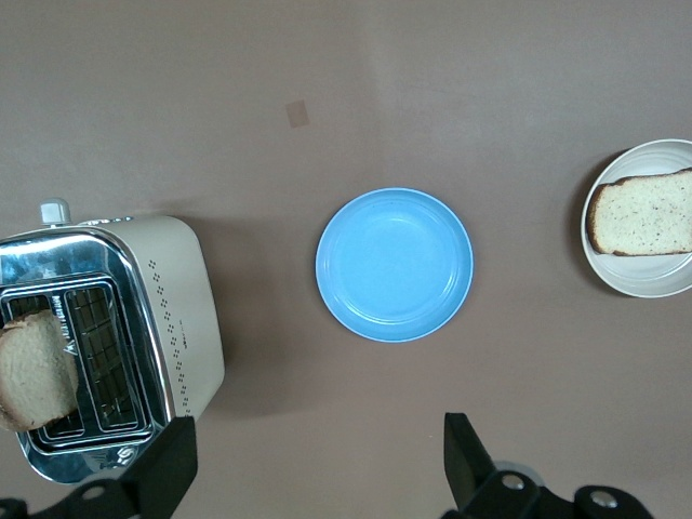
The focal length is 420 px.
[request] Give me the depth of the spot at pixel (159, 26).
(A) 0.503 m (B) 0.262 m
[reply] A
[request] Find the real distance, not the image one, between the spot at pixel (171, 289) and the spot at pixel (120, 249).
(A) 0.152 m (B) 0.106 m (C) 0.073 m (D) 0.219 m
[reply] C
[request] How far from the camera would you say the spot at pixel (102, 397) is?
(A) 0.398 m (B) 0.652 m
[reply] A
[request] How far from the spot at pixel (159, 26) is the spot at pixel (412, 356)?
(A) 0.272 m (B) 0.140 m (C) 1.021 m (D) 0.527 m
[reply] D
[request] What's the depth to the spot at pixel (171, 289)?
(A) 1.498 m (B) 0.800 m (C) 0.427 m
[reply] C
[request] What's the depth of the spot at pixel (120, 249) in this frame?
(A) 0.368 m (B) 0.540 m
[reply] A
[request] How far back from the lens is the spot at pixel (404, 283)?
(A) 1.007 m (B) 0.164 m (C) 0.301 m (D) 0.551 m
[reply] D
[request] Does the camera see the spot at pixel (412, 356) at a greater distance than the spot at pixel (194, 437)?
(A) Yes (B) No
[reply] A
